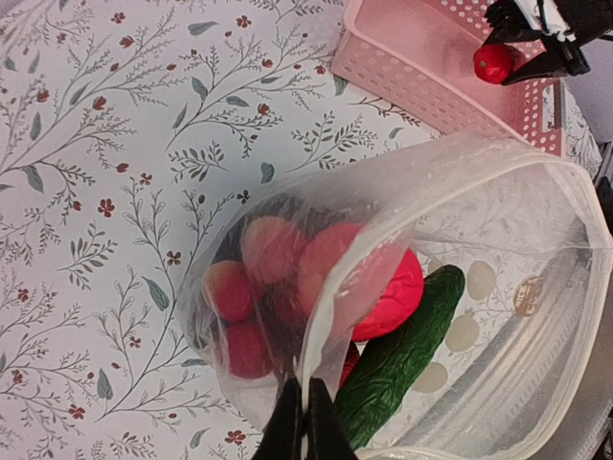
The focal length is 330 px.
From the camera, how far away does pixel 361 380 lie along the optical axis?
0.484 ft

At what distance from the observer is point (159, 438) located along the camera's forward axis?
0.251 meters

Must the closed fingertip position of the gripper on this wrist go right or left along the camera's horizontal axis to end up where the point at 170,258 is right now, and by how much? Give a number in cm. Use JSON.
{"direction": "left", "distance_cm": 11.7}

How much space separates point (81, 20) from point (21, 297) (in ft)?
0.991

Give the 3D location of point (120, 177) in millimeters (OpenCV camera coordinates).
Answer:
(-167, -44, 263)

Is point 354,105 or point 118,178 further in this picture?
point 354,105

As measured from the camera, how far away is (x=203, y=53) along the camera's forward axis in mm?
288

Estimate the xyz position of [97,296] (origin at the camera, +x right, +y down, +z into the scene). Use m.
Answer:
(-0.187, 0.064, 0.251)

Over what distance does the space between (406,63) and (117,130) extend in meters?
0.274

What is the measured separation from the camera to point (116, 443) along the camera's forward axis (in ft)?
0.786

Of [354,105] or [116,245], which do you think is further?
[354,105]

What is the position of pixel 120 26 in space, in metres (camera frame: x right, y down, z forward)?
(-0.197, -0.215, 0.269)

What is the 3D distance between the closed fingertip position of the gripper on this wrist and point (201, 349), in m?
0.206

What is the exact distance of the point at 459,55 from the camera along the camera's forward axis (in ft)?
1.188

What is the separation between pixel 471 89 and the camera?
36.2cm

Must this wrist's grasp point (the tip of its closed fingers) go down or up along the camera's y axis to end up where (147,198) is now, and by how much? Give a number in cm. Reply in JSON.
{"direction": "up", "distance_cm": 7.6}

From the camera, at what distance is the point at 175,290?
26.9cm

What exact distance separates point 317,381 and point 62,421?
32.4 cm

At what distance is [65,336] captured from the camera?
239mm

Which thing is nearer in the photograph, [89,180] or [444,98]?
[89,180]

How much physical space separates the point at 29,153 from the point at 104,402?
0.255 m

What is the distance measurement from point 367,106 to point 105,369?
369 millimetres

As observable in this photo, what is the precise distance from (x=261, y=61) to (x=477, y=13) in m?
0.312

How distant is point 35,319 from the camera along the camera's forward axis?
232 mm

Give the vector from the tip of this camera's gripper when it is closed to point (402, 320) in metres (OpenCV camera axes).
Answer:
(0.051, -0.003, 0.064)
